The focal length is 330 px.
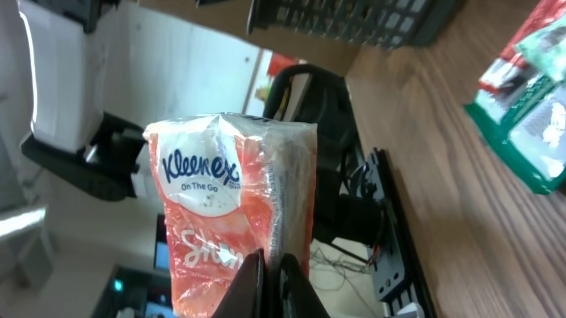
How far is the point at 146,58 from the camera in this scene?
114.04 inches

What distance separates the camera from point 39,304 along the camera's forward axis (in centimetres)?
340.8

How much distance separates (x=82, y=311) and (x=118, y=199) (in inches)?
159.51

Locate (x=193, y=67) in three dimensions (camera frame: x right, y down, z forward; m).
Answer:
(-0.823, -0.842, 2.927)

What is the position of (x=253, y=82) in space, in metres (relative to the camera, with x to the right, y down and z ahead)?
(-0.270, -0.698, 2.930)

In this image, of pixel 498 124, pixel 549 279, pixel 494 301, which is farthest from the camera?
pixel 498 124

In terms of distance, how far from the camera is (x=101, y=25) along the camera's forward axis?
0.879ft

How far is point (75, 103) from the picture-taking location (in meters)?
0.309

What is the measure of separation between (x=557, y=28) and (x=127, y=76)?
10.877 ft

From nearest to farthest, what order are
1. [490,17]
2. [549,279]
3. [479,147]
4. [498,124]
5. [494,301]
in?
[549,279] < [494,301] < [498,124] < [479,147] < [490,17]

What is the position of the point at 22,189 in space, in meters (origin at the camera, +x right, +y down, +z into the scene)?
(-2.521, 0.295, 3.031)

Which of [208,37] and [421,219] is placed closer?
[421,219]

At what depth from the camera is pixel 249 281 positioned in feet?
0.244

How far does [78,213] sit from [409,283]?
419.0 cm

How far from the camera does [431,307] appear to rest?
0.355m

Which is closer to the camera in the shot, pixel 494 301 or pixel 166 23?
pixel 494 301

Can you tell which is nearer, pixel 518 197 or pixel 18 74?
pixel 518 197

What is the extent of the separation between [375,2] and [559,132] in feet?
0.975

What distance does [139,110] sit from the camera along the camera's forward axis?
3.244m

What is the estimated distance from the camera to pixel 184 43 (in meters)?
2.793

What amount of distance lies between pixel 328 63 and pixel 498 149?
0.625 metres

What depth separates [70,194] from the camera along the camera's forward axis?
3628 millimetres

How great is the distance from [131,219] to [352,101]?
371.0cm
